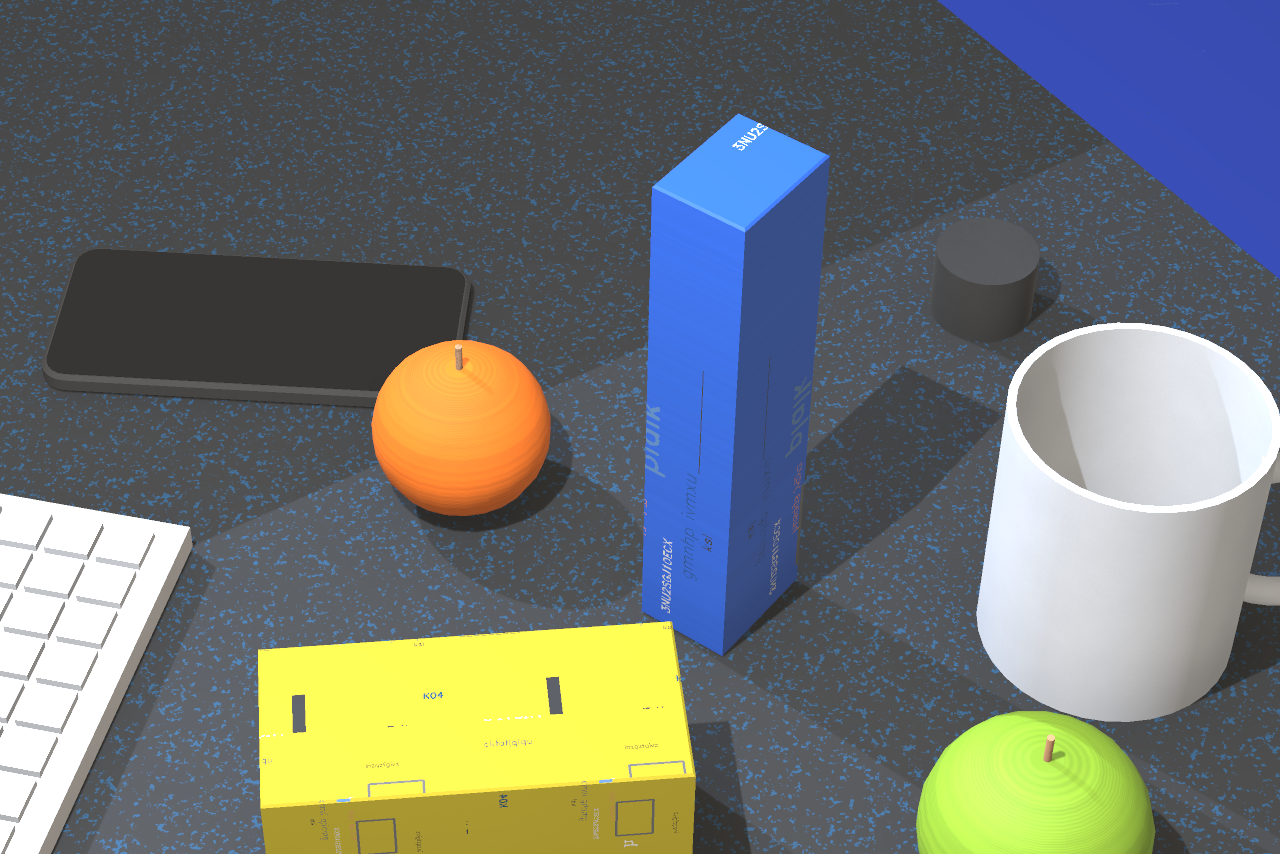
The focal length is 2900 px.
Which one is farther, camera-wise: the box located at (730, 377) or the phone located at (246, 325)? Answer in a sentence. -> Checking the box located at (730, 377) against the phone located at (246, 325), the farther from the camera turns out to be the phone.
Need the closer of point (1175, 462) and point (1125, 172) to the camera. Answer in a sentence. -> Comparing point (1175, 462) and point (1125, 172), the smaller distance from the camera belongs to point (1175, 462).
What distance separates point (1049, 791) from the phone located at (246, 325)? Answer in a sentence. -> The distance from point (1049, 791) to the phone located at (246, 325) is 15 inches.
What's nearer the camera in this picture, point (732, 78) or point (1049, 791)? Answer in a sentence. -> In this photo, of point (732, 78) and point (1049, 791), the one closer to the camera is point (1049, 791).
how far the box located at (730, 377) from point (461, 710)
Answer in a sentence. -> Measured point to point, the box located at (730, 377) and point (461, 710) are 5 inches apart.
